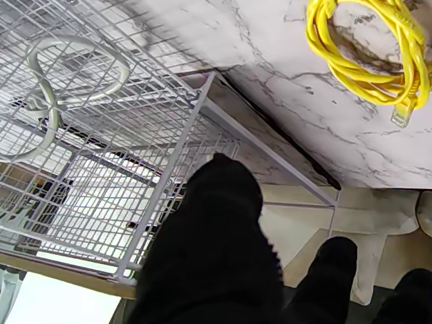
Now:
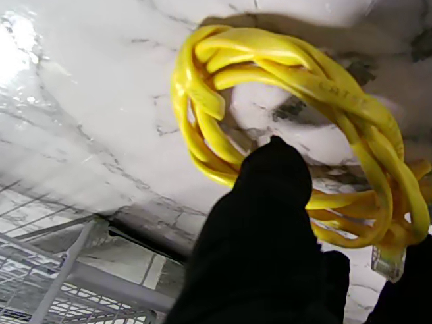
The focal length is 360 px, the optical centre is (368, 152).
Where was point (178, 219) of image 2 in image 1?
[269, 79]
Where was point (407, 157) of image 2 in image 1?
[427, 59]
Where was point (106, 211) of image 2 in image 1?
[223, 66]
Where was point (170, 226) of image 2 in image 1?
[261, 84]
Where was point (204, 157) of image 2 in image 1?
[314, 39]
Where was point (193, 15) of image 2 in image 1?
out of view
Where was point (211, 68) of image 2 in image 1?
out of view
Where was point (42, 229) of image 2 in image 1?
[170, 74]
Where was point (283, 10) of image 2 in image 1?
out of view
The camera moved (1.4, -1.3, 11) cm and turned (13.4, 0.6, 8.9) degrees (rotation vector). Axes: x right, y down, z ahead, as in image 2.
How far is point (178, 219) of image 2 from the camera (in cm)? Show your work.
Same point in image 1: (269, 79)
Lens distortion: small
Corrected for the turn = (269, 79) rotated by (-13.4, -0.6, -8.9) degrees = (263, 180)
Disparity in x = 263 - 178 = 85 px
Pixels from centre = 263 - 368 = -105 px
Depth = (focal length × move right - pixels from centre × move ahead) / disparity = (360 × 1.4 - (-105) × 11) / 85 = (504 - (-1155)) / 85 = 1659 / 85 = 19.5 cm
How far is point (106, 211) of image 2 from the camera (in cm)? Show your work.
Same point in image 1: (223, 66)
Lens distortion: small
Corrected for the turn = (223, 66) rotated by (-13.4, -0.6, -8.9) degrees = (217, 174)
Disparity in x = 217 - 106 = 111 px
Pixels from centre = 217 - 368 = -151 px
Depth = (focal length × move right - pixels from centre × move ahead) / disparity = (360 × 1.4 - (-151) × 11) / 111 = (504 - (-1661)) / 111 = 2165 / 111 = 19.5 cm
